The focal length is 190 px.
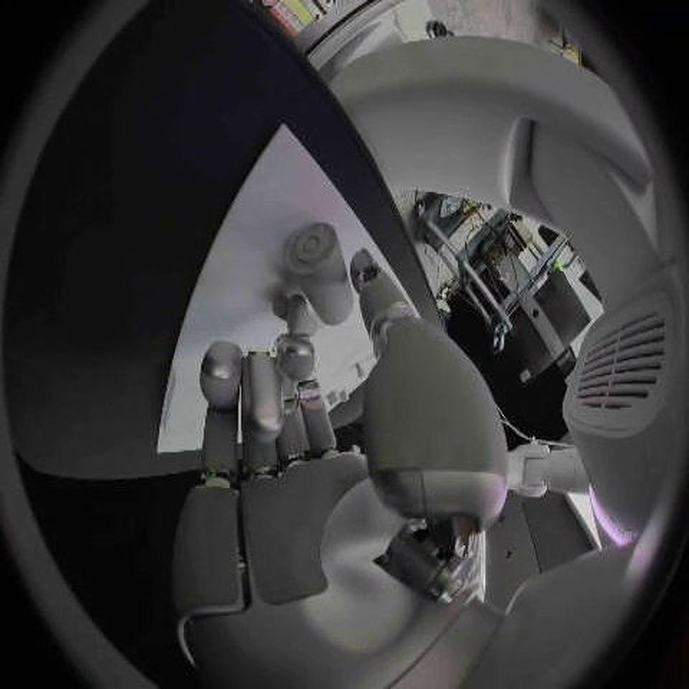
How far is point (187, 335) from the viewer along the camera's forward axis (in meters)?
0.120

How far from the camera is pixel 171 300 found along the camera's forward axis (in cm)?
9.9

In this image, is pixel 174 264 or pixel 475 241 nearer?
pixel 174 264

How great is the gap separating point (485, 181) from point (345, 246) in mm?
229

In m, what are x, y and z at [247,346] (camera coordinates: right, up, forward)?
(-0.084, -0.002, 0.165)

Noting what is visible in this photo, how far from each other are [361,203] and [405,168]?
229mm

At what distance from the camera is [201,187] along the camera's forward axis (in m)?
0.070

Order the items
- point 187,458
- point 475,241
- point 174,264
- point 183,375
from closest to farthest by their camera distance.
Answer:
point 174,264 < point 183,375 < point 187,458 < point 475,241

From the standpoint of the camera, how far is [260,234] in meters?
0.105

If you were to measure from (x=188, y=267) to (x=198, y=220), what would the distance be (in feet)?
0.088

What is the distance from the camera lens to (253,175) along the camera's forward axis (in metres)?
0.079

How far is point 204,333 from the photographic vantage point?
12.9 cm

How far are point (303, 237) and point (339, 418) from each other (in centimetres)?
50.0

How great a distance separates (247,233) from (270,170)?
0.033 m

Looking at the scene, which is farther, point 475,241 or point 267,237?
point 475,241

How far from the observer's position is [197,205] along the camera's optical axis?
0.075 meters

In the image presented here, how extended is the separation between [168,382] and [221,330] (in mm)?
76

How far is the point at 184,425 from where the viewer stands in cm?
19.3

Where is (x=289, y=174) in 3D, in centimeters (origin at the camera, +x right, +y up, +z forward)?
(-2.7, 7.4, 8.8)

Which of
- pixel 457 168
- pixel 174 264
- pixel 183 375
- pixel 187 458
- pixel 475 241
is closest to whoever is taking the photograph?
pixel 174 264

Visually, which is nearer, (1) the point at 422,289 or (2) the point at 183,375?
(2) the point at 183,375

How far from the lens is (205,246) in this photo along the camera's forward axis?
92mm

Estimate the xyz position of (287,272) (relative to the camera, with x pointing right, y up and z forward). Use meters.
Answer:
(-0.038, 0.042, 0.134)
